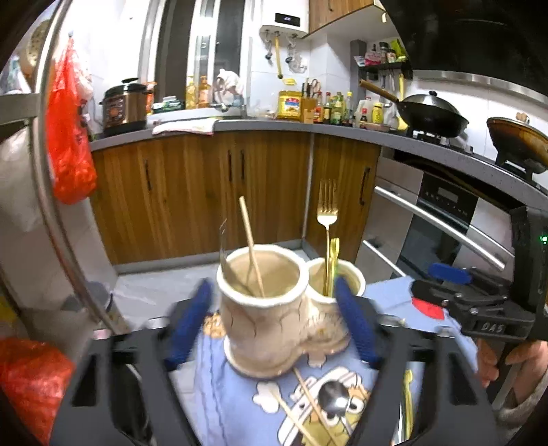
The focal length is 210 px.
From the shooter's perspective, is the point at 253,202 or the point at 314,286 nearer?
the point at 314,286

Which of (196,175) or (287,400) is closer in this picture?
(287,400)

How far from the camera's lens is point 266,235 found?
4.070 feet

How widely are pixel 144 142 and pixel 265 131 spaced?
583 mm

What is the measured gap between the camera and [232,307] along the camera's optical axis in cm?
17.3

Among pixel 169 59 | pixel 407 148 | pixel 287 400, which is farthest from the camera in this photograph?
pixel 169 59

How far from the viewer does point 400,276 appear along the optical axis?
0.579m

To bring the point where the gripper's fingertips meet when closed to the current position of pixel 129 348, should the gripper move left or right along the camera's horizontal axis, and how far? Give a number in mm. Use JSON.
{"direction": "left", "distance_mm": 61}

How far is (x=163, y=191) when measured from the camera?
91.0 centimetres

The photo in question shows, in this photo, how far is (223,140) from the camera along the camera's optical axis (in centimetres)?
90.6

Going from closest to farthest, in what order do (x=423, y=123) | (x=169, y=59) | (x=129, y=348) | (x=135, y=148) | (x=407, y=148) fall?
(x=129, y=348) → (x=407, y=148) → (x=423, y=123) → (x=135, y=148) → (x=169, y=59)

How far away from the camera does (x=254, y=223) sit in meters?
1.177

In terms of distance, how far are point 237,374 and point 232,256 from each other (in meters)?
0.163

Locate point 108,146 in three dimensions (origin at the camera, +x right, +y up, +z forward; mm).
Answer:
(-759, 367, 687)

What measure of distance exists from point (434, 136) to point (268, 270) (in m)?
0.889

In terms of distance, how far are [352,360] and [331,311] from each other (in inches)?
4.68

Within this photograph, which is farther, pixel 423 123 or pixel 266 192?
pixel 266 192

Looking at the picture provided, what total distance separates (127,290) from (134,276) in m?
0.120

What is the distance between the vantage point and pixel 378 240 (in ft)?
2.347

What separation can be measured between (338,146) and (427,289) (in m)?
0.836

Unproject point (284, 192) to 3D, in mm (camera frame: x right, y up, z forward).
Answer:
(55, 187, 1148)

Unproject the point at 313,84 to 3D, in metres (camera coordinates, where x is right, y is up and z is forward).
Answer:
(0.273, 1.000, 1.230)

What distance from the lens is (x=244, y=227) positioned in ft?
3.819

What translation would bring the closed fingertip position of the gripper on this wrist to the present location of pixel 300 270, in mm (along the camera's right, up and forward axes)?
(24, -6, 63)

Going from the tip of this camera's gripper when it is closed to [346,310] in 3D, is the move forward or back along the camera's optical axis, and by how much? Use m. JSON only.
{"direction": "back", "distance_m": 0.037}

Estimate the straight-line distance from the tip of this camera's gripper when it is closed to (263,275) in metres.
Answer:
0.100

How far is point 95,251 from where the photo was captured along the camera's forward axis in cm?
79.0
